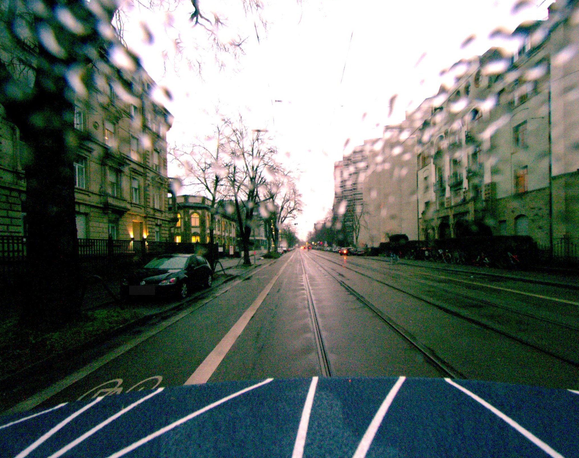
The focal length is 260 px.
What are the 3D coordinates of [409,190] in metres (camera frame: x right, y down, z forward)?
(20.38, -6.37, 42.11)

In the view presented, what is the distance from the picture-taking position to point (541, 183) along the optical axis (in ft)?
55.3

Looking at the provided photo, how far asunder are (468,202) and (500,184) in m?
2.74

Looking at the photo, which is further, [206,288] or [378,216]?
[378,216]

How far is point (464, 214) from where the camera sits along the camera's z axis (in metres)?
22.5

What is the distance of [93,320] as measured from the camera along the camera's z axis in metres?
6.01

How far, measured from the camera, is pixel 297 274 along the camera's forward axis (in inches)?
605

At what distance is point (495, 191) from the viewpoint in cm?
2091

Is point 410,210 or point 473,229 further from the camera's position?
point 410,210

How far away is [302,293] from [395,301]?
10.5 ft

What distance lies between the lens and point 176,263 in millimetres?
9625

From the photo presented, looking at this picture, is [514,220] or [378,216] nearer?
[514,220]

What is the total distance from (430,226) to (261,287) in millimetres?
26959

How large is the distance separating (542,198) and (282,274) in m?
19.1

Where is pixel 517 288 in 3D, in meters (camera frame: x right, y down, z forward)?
(8.26, 2.15, 8.37)

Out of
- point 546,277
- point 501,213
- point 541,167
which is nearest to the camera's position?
point 546,277

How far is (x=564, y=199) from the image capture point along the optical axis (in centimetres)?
1504

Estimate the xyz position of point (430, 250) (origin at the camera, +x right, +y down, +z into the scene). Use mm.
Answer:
(13359, 2005, 22970)

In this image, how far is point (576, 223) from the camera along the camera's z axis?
47.4ft

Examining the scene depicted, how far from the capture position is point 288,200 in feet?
180

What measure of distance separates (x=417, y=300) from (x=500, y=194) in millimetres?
20374

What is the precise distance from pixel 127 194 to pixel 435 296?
25036 mm

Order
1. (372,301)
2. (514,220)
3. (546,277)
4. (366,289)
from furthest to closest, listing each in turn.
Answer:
(514,220) → (546,277) → (366,289) → (372,301)
